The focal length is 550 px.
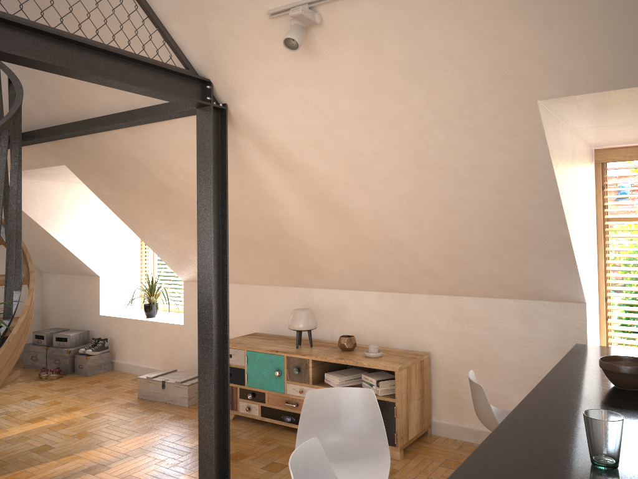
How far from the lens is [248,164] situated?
3.84 m

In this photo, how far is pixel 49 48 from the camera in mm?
2534

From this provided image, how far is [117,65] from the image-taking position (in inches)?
112

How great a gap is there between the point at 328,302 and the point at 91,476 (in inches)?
87.1

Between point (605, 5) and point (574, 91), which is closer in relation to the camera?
point (605, 5)

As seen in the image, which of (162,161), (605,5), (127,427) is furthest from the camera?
(127,427)

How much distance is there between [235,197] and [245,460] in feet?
6.19

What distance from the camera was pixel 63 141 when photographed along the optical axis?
448 cm

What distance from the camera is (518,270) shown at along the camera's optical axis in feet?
12.2

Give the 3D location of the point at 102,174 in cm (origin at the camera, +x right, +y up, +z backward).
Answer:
(-184, 35, -468)

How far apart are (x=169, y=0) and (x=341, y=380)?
2.84 metres

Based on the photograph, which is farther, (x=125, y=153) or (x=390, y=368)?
(x=125, y=153)

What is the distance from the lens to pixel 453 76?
2.69 m

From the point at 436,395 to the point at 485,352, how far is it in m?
0.53

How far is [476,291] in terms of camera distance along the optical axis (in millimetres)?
4070

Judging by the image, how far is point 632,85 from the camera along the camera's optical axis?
240 centimetres

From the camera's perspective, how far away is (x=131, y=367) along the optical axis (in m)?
6.30

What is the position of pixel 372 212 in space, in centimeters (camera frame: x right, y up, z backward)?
(37, 2, -377)

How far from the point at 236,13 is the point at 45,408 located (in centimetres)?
413

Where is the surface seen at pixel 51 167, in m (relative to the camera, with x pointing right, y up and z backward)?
(-2.40, 0.43, -4.94)

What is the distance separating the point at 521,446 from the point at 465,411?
2634 millimetres

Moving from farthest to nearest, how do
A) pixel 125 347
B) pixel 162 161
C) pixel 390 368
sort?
pixel 125 347 → pixel 162 161 → pixel 390 368

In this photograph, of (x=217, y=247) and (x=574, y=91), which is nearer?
(x=574, y=91)
